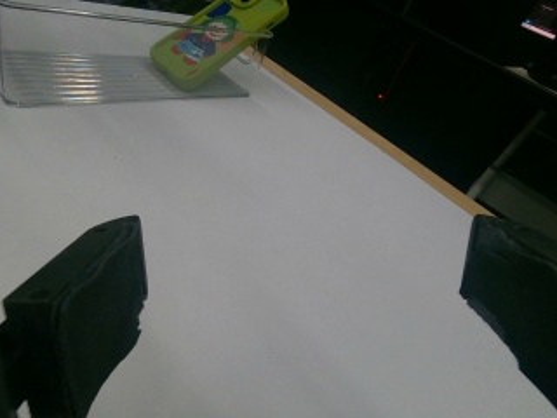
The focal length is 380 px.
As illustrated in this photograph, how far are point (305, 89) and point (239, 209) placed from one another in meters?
0.39

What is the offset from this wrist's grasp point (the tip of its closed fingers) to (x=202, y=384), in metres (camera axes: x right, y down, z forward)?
(-0.041, 0.073, 0.059)

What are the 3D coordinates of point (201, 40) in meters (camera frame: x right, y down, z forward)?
(-0.075, -0.163, 0.365)

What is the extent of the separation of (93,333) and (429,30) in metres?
1.19

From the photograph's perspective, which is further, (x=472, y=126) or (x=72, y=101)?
(x=472, y=126)

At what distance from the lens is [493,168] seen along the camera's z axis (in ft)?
5.09

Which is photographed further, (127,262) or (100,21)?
(100,21)

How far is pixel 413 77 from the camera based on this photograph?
182.4 centimetres

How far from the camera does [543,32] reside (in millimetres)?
1332

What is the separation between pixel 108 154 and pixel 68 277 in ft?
0.76

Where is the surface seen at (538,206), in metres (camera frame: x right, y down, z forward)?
(1.043, -0.011, 1.530)

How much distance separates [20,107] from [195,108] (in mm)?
150

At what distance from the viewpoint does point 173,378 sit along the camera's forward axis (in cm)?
16.8

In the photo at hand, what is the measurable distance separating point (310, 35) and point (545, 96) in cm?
98.1

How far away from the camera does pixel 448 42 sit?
102.1 centimetres

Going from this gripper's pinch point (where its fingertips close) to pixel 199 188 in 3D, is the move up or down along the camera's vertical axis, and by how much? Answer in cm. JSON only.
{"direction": "up", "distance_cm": 2.1}

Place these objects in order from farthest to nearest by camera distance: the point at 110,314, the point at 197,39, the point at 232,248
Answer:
the point at 197,39
the point at 232,248
the point at 110,314

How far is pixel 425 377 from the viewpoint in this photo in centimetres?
22.2

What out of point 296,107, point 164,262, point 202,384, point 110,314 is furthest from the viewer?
point 296,107

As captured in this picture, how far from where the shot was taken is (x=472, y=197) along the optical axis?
1.63 metres

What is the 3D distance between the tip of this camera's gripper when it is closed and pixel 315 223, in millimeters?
188

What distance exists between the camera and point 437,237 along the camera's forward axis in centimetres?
35.4

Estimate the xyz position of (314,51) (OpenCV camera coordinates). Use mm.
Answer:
(154, -687, 1649)

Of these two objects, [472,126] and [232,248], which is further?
[472,126]

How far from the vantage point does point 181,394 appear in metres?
0.17

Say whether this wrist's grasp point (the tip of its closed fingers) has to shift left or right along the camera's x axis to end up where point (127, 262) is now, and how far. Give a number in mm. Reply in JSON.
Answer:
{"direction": "left", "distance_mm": 38}

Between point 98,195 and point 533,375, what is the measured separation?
0.23 metres
